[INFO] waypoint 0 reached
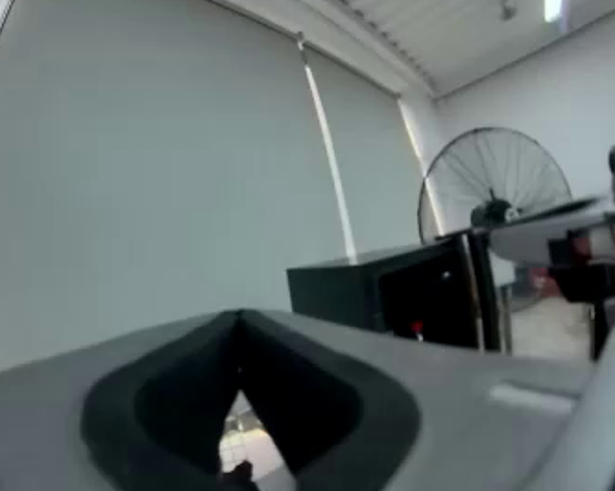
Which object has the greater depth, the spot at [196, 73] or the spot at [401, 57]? The spot at [401, 57].
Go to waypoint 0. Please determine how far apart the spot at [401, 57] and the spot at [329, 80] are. 1.30 meters.
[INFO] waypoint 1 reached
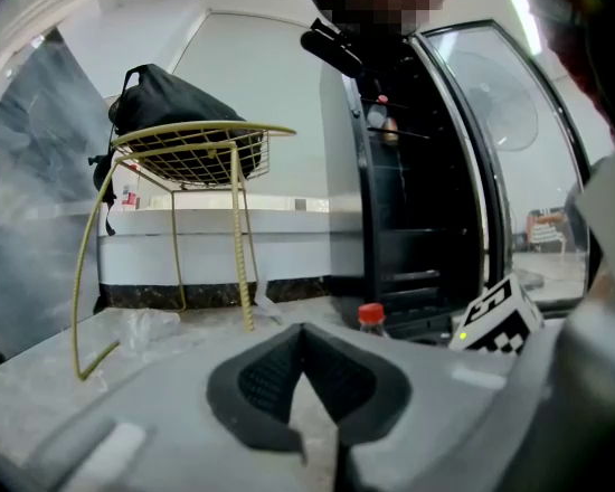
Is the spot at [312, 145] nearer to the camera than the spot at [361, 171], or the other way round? The spot at [361, 171].
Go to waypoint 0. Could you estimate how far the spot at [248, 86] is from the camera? 1.28 meters.
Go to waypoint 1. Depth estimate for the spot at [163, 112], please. 0.18 meters.
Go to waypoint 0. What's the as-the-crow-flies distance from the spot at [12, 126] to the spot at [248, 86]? 1.13 meters.
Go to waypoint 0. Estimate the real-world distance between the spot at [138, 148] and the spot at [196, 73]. 0.52 meters.
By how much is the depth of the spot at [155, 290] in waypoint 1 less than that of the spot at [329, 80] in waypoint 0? 1.41 meters.
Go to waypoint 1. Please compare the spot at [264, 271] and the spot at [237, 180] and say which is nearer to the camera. The spot at [237, 180].
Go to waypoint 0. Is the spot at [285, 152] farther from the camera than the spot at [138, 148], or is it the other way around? The spot at [285, 152].
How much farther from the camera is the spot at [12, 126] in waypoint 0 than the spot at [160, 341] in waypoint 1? 0.17 meters.
